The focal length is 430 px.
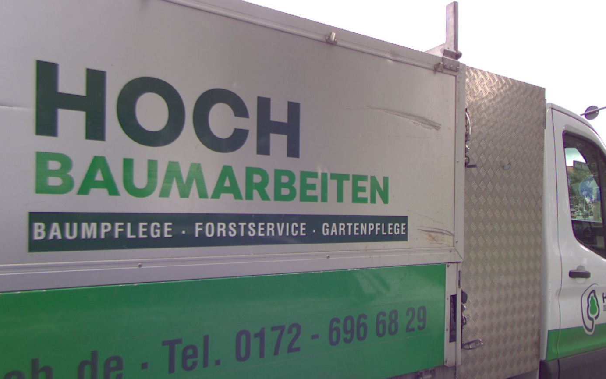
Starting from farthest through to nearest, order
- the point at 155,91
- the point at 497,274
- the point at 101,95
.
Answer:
1. the point at 497,274
2. the point at 155,91
3. the point at 101,95

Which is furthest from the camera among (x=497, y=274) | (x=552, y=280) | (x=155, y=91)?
(x=552, y=280)

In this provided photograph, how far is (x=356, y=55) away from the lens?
6.14ft

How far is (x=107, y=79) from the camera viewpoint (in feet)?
3.46

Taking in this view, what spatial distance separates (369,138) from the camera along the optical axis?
1.72 m

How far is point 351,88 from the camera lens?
165 cm

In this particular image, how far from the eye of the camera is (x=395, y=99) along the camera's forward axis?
179 centimetres

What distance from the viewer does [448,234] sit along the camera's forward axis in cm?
202

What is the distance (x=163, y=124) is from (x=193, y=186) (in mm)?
181

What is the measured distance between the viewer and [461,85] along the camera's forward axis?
214 centimetres

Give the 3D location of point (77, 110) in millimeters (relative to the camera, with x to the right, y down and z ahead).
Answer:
(-533, -179, 1022)

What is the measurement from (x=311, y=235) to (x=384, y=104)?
0.61 meters

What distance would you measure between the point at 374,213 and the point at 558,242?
5.16ft

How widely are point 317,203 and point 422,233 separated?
59 cm

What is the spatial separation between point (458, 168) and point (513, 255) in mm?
745

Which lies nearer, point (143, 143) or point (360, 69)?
point (143, 143)

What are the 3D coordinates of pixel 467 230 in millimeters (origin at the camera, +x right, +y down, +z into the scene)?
(784, 188, 2064)

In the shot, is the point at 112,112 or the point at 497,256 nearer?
the point at 112,112

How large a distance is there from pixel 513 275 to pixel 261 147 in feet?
5.39

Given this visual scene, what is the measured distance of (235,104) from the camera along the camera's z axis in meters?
1.26

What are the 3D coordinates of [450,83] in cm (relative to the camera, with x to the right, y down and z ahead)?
(70, -48, 208)

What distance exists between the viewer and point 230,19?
1.27m

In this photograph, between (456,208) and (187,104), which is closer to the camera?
(187,104)
